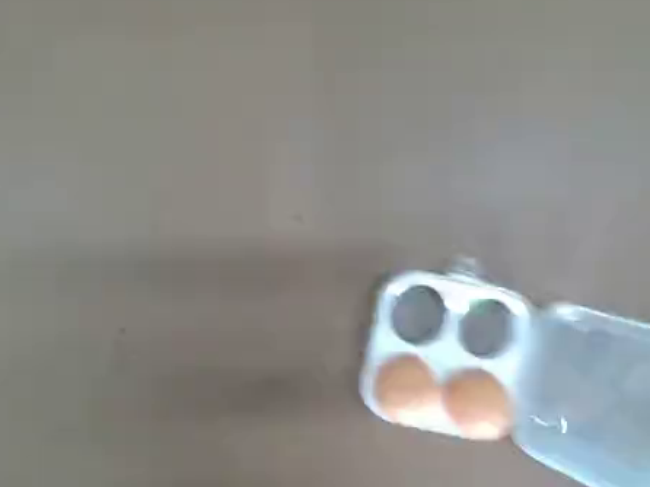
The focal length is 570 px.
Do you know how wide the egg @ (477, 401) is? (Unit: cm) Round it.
About 4 centimeters.
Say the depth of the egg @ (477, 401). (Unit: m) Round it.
About 0.36 meters.
